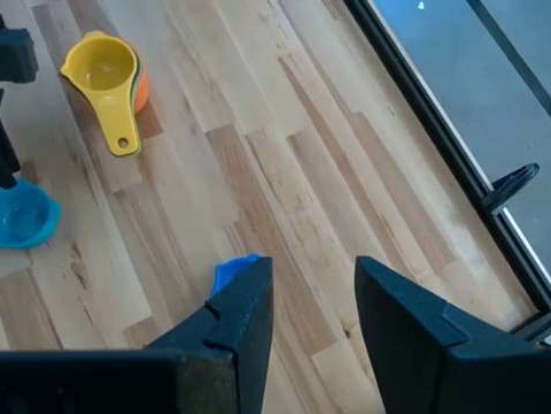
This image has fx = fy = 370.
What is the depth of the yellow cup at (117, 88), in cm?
39.9
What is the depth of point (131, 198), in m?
0.42
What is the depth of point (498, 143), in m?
1.56
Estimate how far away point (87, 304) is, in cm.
38.5
